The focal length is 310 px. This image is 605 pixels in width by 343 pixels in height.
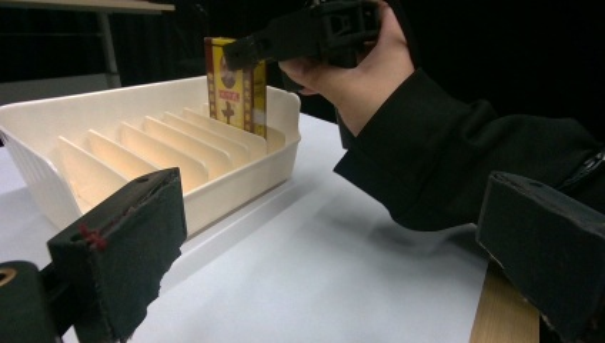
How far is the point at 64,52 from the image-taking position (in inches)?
65.92

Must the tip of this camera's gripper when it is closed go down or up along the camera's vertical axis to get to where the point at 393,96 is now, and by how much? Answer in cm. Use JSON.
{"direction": "up", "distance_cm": 5.9}

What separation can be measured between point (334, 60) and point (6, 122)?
0.827 feet

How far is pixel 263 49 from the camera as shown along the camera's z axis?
0.24m

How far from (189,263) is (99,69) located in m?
2.08

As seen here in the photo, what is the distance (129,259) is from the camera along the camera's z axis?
6.6cm

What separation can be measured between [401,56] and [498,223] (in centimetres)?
17.6

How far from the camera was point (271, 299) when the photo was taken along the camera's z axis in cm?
21.6

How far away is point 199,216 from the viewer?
0.829ft

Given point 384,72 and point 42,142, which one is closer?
point 384,72

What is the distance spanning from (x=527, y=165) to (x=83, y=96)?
0.36 metres

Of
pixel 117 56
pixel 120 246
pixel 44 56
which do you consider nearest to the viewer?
pixel 120 246

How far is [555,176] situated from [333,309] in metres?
0.17

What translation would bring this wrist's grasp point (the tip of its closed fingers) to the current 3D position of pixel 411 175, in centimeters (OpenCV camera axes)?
(6.6, -0.5, 10.3)

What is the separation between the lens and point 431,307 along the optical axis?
222mm

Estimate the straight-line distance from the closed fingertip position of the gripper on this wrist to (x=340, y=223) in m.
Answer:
0.19

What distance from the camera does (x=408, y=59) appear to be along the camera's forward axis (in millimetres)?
229

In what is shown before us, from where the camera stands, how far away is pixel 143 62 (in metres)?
2.19

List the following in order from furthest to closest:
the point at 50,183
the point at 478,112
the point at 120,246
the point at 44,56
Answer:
1. the point at 44,56
2. the point at 478,112
3. the point at 50,183
4. the point at 120,246

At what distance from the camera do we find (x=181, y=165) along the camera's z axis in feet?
0.86

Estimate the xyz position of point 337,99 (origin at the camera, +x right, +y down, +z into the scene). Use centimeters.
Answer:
(2.6, -5.5, 23.5)

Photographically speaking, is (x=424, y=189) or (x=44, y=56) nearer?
(x=424, y=189)

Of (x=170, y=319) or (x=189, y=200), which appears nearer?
(x=170, y=319)

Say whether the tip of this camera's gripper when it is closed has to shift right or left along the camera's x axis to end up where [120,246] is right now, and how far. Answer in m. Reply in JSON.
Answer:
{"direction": "left", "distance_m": 0.047}

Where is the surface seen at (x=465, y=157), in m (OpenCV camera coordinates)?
(0.108, -0.009, 0.205)

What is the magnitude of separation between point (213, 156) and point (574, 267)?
250 millimetres

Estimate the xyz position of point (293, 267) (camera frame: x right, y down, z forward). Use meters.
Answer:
(-0.007, 0.075, 0.243)
